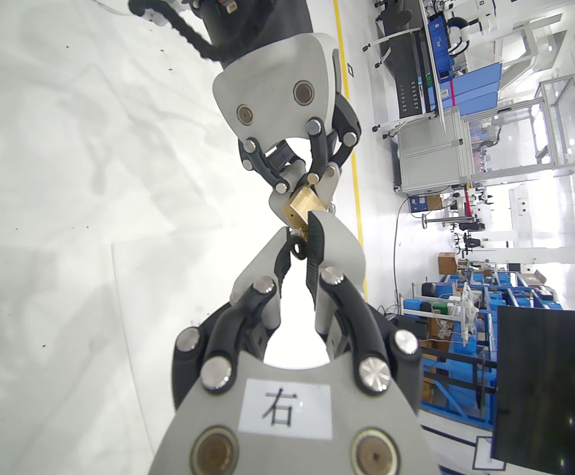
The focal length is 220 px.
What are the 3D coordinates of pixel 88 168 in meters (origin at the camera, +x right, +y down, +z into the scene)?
(-0.197, -0.054, 0.191)

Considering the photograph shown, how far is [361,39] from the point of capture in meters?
2.681

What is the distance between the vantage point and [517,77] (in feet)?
14.138

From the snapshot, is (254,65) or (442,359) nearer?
(254,65)

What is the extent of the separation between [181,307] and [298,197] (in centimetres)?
20.1

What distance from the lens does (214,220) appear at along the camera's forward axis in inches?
11.07

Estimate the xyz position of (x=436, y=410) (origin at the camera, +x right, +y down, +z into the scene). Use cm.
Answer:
(159.5, 206.6, 223.4)

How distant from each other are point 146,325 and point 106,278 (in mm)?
64

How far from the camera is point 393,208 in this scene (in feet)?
10.197

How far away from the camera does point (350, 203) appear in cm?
217.1

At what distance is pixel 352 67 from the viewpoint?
7.998 feet

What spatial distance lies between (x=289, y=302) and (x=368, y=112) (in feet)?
9.671

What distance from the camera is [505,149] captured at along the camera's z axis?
8.441 feet

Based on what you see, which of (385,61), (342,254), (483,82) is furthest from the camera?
(483,82)

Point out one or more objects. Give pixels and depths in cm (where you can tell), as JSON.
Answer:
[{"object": "metal-framed enclosure", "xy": [431, 148], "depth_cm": 287.5}, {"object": "white label", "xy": [283, 408]}, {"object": "dark screen", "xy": [533, 382]}]

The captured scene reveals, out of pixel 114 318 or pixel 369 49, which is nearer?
pixel 114 318

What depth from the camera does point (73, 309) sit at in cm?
17.7

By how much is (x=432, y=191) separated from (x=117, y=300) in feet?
12.534
